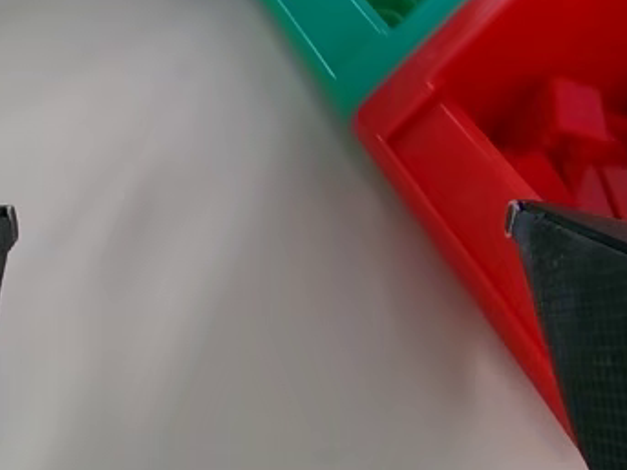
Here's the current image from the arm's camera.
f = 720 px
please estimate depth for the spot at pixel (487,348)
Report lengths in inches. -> about 8.4in
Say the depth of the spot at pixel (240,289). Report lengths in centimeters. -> about 21.4cm
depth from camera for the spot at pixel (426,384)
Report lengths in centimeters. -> about 20.2cm
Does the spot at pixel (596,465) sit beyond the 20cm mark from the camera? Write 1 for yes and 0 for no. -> 0
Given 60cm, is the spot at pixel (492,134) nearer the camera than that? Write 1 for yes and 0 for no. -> 1
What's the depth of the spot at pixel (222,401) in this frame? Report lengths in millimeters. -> about 191mm
